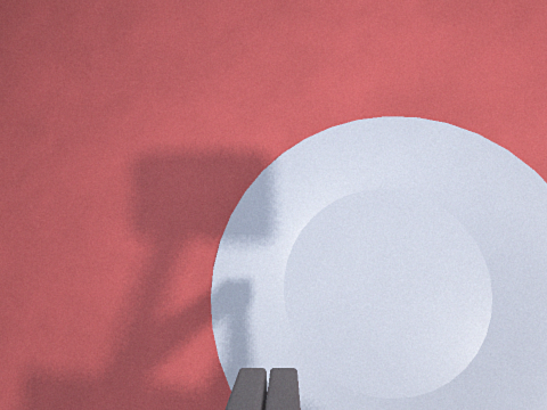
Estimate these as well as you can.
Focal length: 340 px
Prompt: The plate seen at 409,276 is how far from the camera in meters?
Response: 0.191m

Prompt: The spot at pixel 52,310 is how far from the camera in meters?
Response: 0.285m

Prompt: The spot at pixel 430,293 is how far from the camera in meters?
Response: 0.184m

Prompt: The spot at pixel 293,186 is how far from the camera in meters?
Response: 0.225m

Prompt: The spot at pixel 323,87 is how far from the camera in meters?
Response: 0.252m

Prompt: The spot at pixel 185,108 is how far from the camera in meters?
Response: 0.295m

